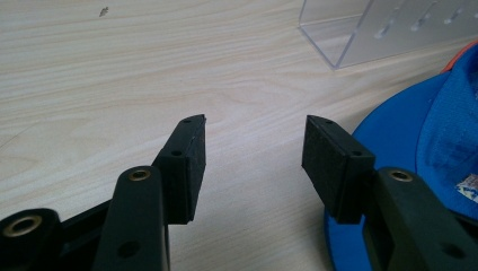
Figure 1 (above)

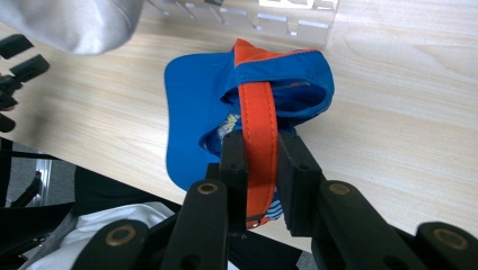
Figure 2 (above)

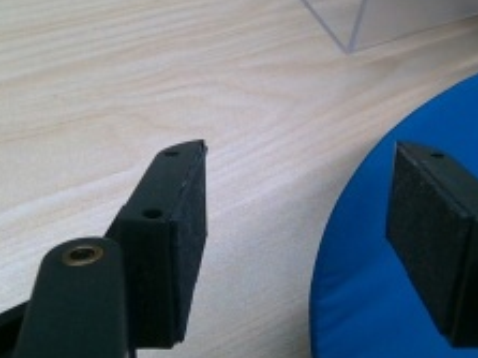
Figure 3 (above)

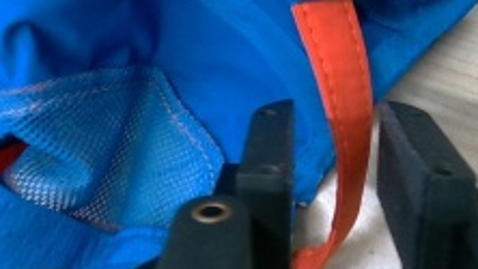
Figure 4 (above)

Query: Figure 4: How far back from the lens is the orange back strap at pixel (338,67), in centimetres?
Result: 8.7
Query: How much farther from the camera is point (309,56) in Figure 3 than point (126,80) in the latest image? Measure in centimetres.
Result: 5.4
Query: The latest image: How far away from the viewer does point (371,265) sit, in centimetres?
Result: 12.2
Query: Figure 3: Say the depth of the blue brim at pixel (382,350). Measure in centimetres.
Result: 12.7
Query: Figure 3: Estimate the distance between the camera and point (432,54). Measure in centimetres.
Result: 21.6
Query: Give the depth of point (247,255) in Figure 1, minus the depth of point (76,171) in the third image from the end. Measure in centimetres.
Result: -37.6
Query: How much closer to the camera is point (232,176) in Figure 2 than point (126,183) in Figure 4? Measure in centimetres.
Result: 8.0
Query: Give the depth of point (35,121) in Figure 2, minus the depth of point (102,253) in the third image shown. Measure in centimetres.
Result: 34.4
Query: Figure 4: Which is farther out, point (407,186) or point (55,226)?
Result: point (55,226)
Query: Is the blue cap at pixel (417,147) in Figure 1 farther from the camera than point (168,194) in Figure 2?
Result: nope
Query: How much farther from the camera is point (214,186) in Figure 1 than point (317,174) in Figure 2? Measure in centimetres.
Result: 6.5
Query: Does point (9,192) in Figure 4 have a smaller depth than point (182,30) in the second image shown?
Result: yep
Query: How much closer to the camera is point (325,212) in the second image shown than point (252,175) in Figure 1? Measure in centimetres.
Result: 8.0
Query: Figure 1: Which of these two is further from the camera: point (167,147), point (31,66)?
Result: point (31,66)
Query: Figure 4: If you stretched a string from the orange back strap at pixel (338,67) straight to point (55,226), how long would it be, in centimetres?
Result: 10.5
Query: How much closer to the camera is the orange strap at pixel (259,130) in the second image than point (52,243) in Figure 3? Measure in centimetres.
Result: 4.4
